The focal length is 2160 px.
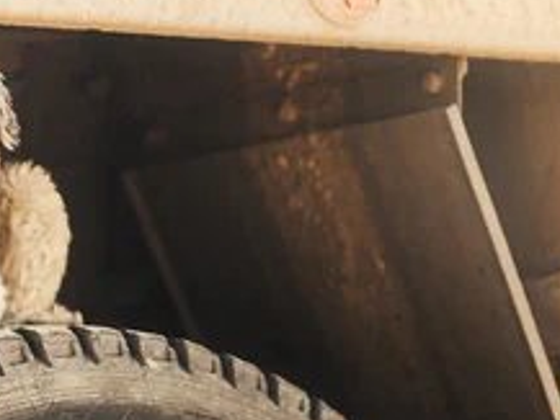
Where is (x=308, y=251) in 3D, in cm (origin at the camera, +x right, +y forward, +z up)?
(5, 349, -7)

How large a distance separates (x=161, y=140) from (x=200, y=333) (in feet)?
1.11

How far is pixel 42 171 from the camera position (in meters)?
3.31

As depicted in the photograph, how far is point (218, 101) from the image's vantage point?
3580 mm

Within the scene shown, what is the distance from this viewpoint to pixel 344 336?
11.5ft

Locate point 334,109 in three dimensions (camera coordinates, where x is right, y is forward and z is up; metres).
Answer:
(0.08, 3.39, 0.16)

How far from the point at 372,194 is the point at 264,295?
33cm

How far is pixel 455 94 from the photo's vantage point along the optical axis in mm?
3176

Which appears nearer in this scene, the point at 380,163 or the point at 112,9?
the point at 112,9

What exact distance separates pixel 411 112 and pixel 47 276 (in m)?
0.60

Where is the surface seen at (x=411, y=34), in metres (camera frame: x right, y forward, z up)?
(0.18, 3.04, 0.24)

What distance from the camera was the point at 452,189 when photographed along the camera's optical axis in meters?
3.21

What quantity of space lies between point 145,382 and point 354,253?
2.44ft

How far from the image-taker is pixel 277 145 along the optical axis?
349cm

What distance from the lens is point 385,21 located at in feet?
9.89

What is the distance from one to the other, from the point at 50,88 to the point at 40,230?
1.67 ft

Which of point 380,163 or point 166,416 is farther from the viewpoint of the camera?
point 380,163

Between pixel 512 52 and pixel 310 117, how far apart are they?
0.39 meters

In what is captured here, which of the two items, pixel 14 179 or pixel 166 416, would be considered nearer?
pixel 166 416

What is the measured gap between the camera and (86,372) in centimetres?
271

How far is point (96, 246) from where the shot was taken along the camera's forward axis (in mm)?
3773
